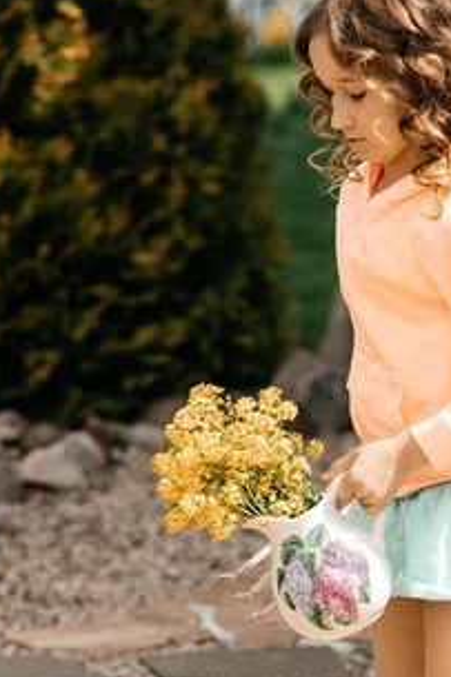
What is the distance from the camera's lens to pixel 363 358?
3107mm

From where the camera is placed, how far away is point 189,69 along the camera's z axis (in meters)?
7.16

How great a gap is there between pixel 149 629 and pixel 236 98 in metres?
2.55

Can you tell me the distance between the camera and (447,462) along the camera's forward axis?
114 inches

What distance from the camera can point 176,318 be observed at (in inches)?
274

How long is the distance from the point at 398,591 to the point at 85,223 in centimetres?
387

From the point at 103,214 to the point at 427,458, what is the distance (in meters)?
4.02

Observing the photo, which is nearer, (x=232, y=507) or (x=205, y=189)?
(x=232, y=507)

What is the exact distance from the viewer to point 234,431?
2998 mm

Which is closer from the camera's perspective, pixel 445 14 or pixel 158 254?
pixel 445 14

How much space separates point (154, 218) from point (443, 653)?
13.1ft

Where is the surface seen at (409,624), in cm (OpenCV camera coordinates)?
(28, 44, 316)

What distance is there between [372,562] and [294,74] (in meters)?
12.5

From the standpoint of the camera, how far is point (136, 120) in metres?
6.85

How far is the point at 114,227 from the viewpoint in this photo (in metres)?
6.78

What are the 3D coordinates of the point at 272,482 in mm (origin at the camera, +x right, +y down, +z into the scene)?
(68, 211, 3024)

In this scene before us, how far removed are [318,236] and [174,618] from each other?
17.8ft

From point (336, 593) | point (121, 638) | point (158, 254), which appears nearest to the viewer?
point (336, 593)

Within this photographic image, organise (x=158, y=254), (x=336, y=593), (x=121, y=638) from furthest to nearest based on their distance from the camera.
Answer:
(x=158, y=254), (x=121, y=638), (x=336, y=593)

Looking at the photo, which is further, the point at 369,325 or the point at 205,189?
the point at 205,189

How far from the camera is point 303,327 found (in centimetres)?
847

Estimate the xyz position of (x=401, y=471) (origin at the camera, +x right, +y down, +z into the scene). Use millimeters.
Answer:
(248, 188, 2915)

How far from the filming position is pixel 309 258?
10081mm
